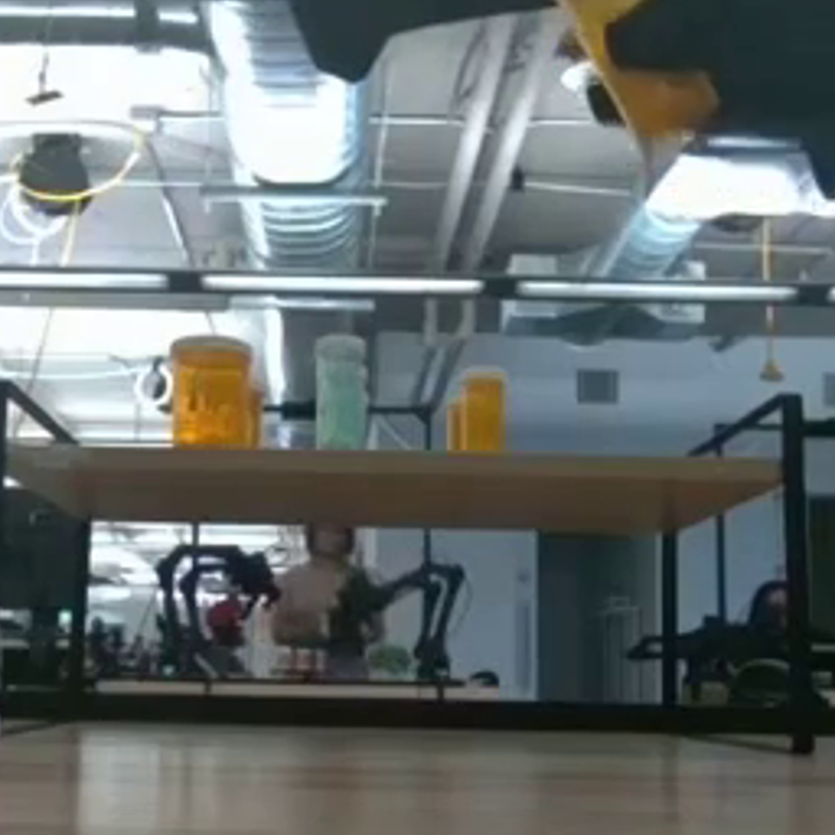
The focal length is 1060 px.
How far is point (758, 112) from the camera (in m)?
0.291
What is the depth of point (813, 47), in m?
0.252
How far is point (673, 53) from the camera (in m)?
0.260
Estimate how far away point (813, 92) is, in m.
0.290
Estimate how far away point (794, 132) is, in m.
0.295
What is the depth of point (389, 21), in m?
0.340
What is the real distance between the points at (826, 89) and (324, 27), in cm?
15.9
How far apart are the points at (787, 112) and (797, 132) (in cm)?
0.8
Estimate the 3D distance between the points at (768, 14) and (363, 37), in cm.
14.3
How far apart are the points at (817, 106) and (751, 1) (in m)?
0.052
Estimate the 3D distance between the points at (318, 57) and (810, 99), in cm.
16.9
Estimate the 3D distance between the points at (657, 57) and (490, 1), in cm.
8.1
